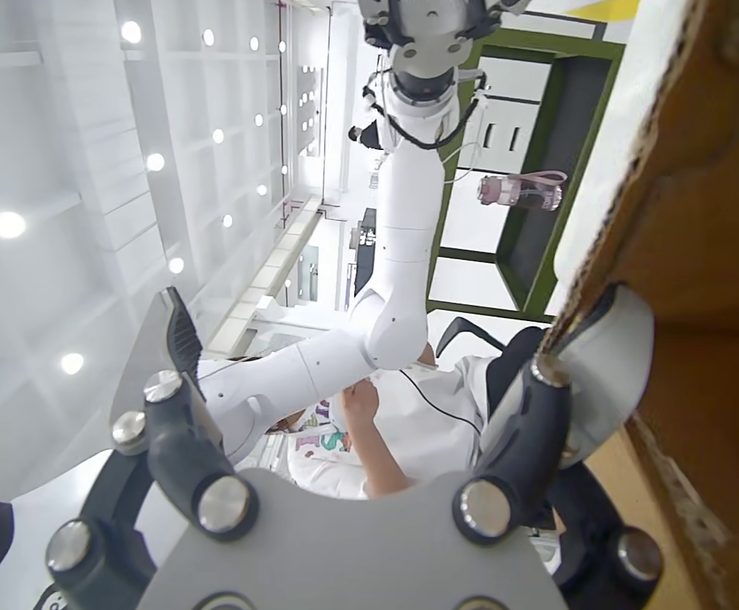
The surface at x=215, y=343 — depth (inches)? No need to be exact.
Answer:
Approx. 216 in
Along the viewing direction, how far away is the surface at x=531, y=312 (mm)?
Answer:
Approx. 910 mm
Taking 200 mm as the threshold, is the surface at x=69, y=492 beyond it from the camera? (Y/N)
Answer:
Y
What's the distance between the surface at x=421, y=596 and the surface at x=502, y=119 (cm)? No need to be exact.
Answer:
Approx. 179 cm
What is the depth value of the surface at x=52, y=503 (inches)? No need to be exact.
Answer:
Approx. 12 in
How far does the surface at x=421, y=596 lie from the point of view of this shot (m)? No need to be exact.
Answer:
Approx. 0.05 m
